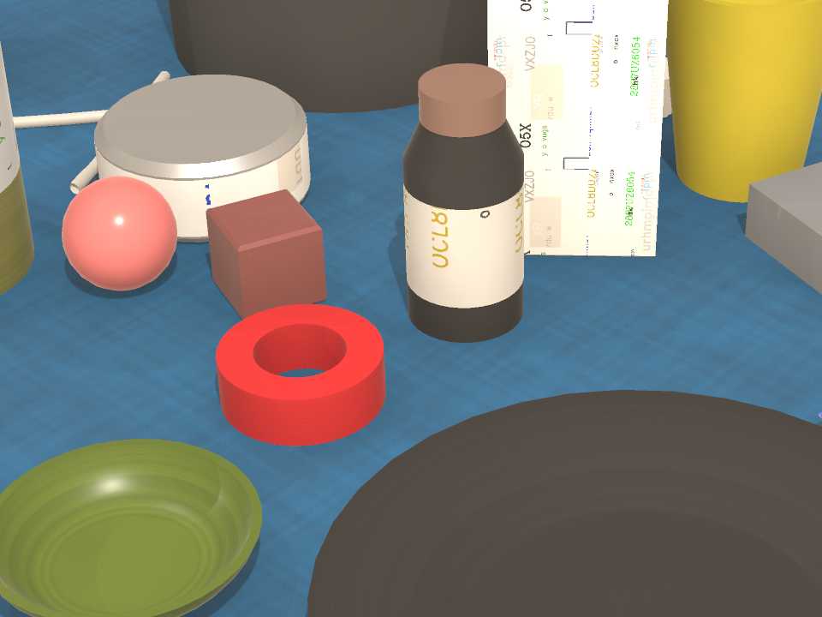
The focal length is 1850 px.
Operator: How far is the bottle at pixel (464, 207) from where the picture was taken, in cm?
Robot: 63.2
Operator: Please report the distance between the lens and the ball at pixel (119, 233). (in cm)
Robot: 67.1
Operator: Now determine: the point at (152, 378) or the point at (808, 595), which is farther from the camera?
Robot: point at (152, 378)
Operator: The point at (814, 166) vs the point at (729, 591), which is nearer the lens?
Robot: point at (729, 591)
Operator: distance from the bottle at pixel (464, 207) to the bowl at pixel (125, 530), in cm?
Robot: 15.9
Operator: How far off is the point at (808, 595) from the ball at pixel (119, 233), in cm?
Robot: 28.0
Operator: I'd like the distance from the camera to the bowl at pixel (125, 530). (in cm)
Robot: 57.5
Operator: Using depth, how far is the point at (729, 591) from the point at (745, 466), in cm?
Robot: 5.1
